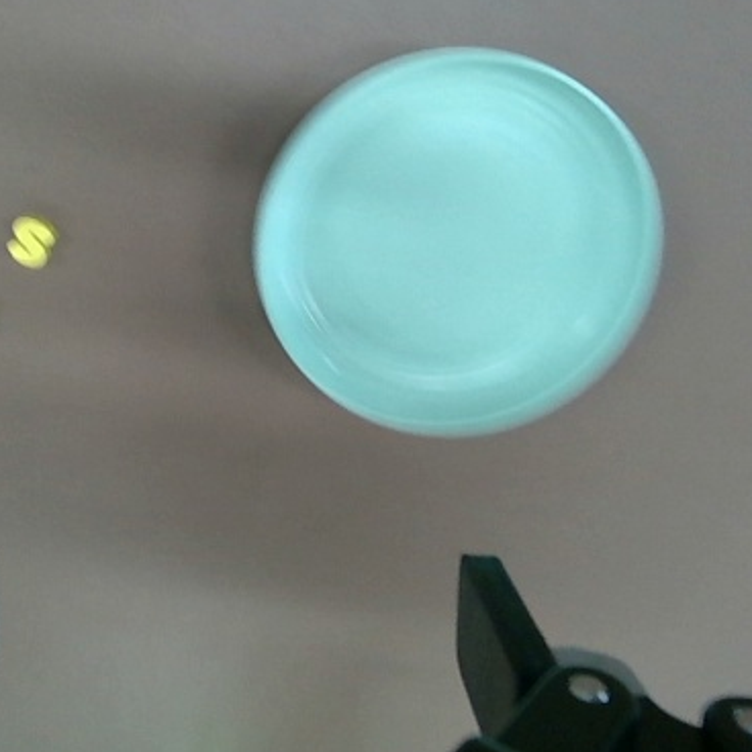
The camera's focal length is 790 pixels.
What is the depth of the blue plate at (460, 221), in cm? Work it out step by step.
Actual size: about 19.9 cm
Opposite edges: (256, 242), (661, 242)
Size in the image = 661 - 256 = 405 px
Depth = focal length * actual size / size in the image = 790 * 19.9 / 405 = 38.8 cm
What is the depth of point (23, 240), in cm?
41.6
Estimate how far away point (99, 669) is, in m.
0.521
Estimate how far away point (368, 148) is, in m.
0.396
